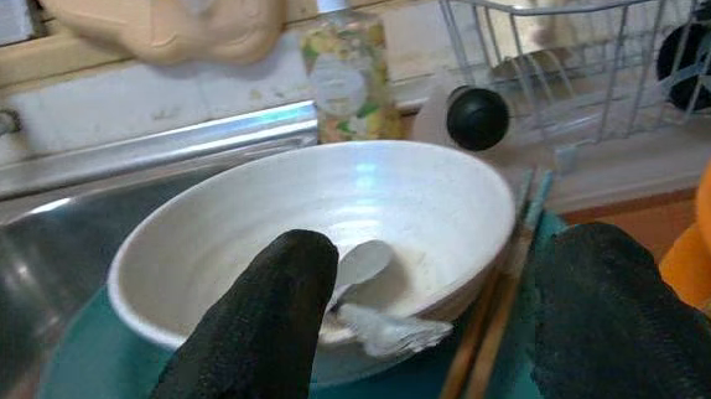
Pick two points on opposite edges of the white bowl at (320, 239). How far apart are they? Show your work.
True span ≈ 15.7 cm
Opposite edges: (113, 261), (513, 219)
Apparent span = √((513 − 113)² + (261 − 219)²) = 402 px
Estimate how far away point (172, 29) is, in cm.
53.9
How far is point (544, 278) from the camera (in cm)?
9.1
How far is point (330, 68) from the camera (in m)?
0.453
